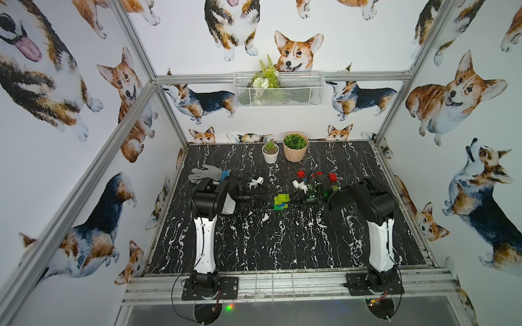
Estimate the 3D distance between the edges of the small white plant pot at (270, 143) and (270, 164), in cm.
12.4
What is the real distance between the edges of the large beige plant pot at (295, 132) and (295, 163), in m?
0.173
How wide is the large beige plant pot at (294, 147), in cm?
13.1
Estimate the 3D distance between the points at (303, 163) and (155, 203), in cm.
76.9
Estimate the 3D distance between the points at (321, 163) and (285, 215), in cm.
37.6
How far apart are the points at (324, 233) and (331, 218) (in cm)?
8.2
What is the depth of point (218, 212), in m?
0.608
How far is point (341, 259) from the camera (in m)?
0.820
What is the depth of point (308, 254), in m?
0.836
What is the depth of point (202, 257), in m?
0.635
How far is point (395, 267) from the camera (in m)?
0.655
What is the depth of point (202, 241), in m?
0.625
